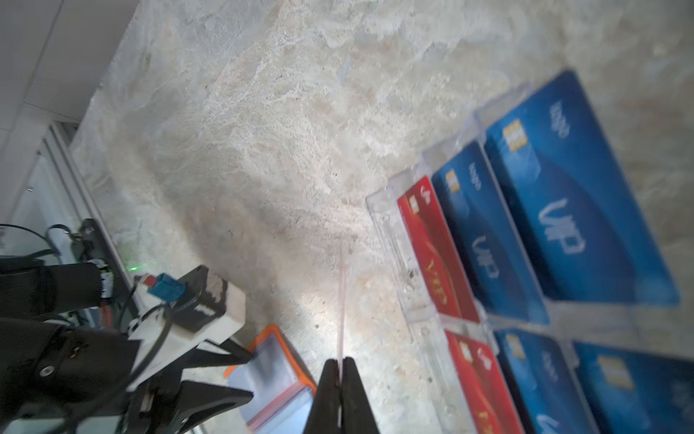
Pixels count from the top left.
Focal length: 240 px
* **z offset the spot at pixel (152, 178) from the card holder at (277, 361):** 9 centimeters.
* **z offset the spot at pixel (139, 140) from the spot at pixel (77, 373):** 20 centimeters.
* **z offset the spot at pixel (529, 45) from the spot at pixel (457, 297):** 3 centimeters.
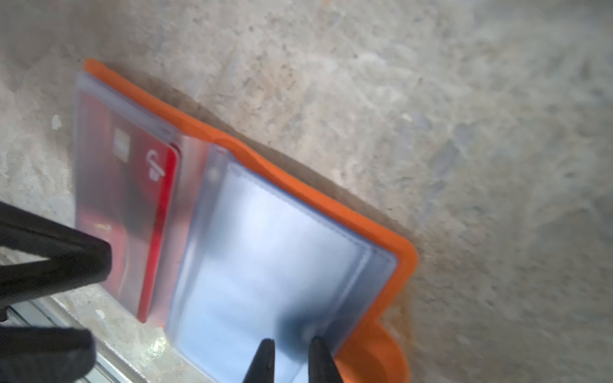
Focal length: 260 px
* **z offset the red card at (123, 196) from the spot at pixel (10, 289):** 3 centimeters.
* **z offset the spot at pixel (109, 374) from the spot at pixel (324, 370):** 9 centimeters.
